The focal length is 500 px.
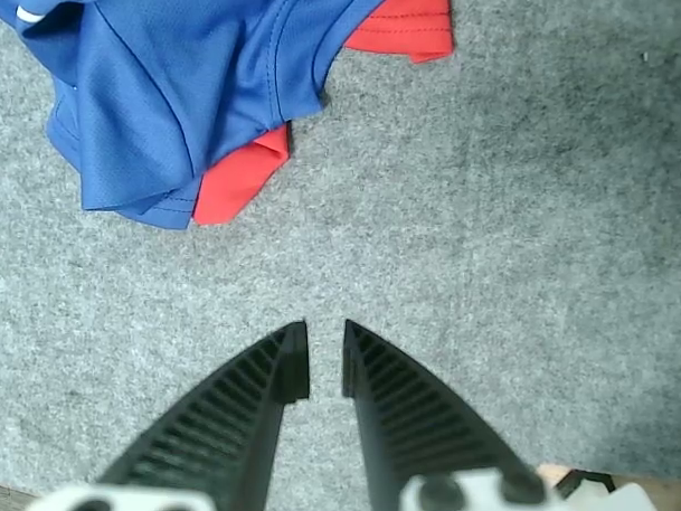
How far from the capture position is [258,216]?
0.27m

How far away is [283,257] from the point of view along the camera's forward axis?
267 mm

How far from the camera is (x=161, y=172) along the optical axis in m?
0.23

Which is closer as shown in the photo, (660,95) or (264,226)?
(660,95)

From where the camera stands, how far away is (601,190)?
0.23m

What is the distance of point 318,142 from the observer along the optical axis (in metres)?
0.25

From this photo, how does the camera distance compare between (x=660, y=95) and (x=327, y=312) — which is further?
(x=327, y=312)

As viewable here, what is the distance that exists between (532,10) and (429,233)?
4.25 inches

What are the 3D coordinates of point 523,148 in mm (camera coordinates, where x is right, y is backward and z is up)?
(84, -233, 49)

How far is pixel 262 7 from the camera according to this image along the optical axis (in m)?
0.22

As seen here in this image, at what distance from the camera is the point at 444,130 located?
0.24 meters

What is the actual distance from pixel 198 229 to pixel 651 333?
230 millimetres

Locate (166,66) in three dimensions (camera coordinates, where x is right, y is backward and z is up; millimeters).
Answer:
(-72, -208, 78)

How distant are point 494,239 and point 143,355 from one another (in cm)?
20.7

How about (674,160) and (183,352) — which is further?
(183,352)

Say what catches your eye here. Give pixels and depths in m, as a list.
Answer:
- red shirt (399,20): 0.221 m
- blue shirt (182,83): 0.214 m

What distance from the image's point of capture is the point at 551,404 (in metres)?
0.25

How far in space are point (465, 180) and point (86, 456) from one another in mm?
281
